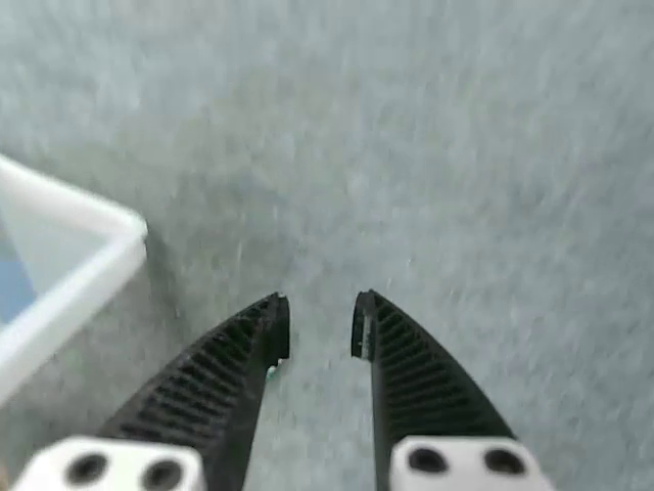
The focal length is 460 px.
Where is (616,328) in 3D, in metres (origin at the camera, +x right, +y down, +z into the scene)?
(0.181, 0.054, 0.285)

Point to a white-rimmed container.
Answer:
(77,271)

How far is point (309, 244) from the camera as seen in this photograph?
28.0 centimetres

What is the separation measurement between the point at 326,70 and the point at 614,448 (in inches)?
11.56

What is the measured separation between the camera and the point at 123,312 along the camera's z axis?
0.28 m

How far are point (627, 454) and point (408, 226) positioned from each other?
0.20 metres

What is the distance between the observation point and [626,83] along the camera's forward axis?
0.911 ft

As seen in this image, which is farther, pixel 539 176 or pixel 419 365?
pixel 539 176

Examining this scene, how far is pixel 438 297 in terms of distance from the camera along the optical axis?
0.926ft

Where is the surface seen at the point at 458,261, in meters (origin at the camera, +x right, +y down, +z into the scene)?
(0.083, 0.013, 0.281)

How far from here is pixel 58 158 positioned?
0.28 m

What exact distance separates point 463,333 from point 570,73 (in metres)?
0.17

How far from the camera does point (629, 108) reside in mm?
278

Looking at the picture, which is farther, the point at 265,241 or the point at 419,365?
the point at 265,241

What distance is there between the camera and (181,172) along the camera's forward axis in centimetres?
27.7

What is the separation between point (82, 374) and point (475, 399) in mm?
266

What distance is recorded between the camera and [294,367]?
11.19 inches
